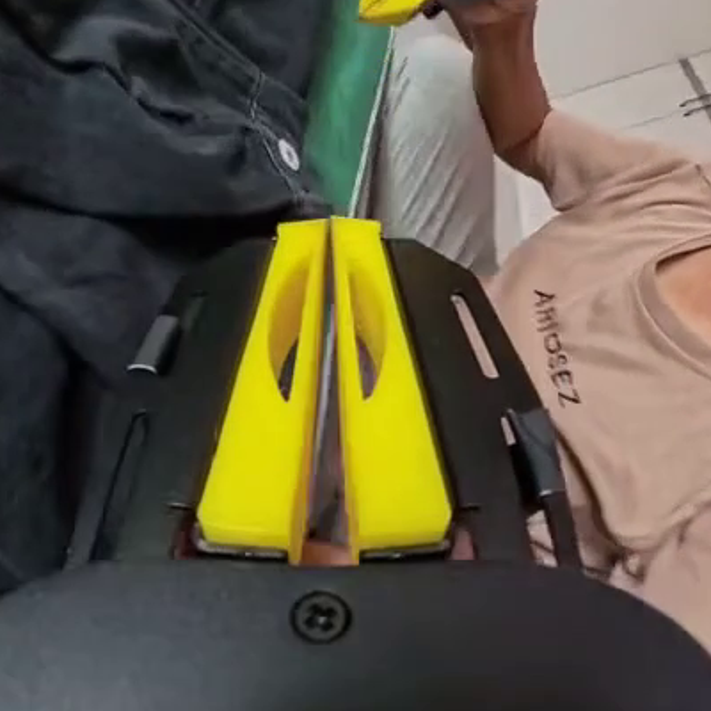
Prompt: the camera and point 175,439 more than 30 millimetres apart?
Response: Yes

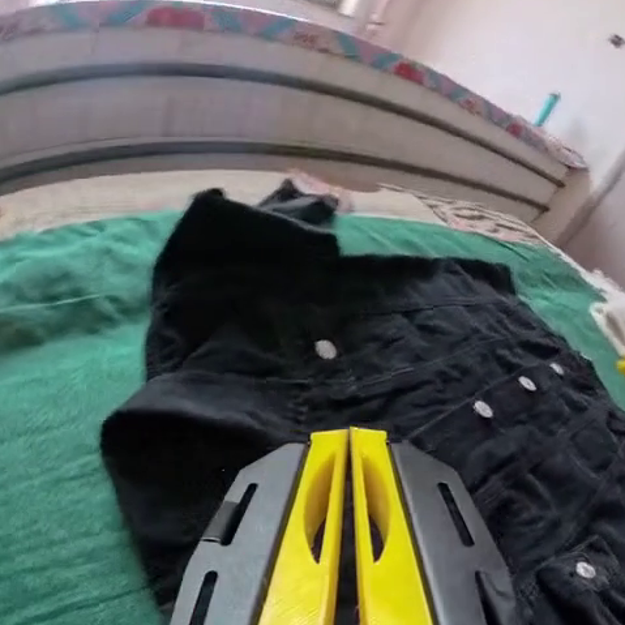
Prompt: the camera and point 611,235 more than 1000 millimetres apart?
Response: Yes

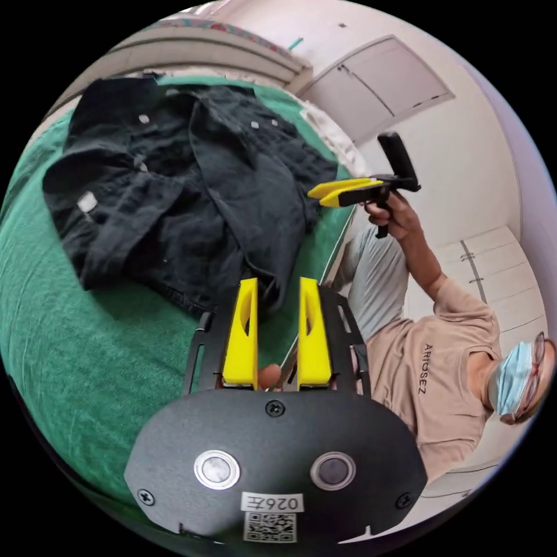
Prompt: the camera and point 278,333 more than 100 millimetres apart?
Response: Yes

